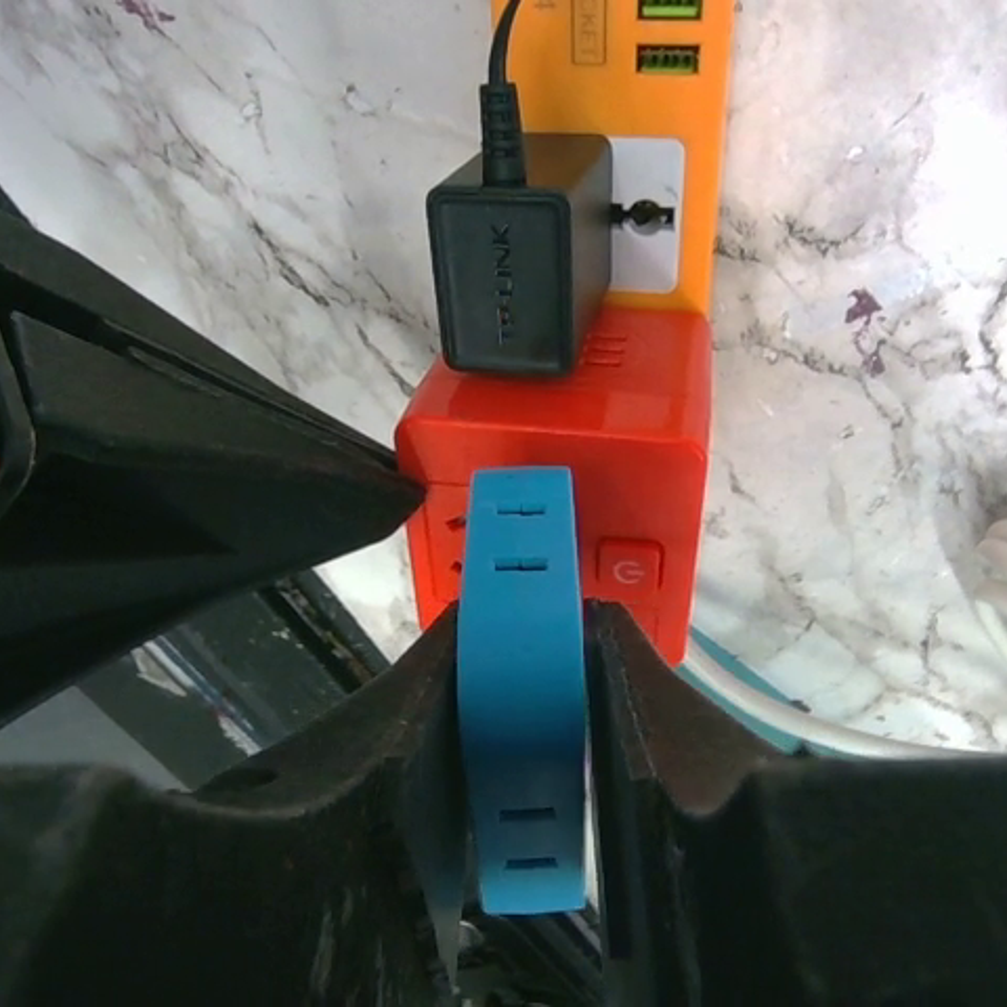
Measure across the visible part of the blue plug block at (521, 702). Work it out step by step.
Physical size ~ 6.9 cm
Endpoints: (512, 471), (530, 913)
Size in the image = sqrt((530 - 512)**2 + (913 - 471)**2) = 442 px
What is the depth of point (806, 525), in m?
0.258
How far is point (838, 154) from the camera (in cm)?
19.7
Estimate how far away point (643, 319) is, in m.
0.186
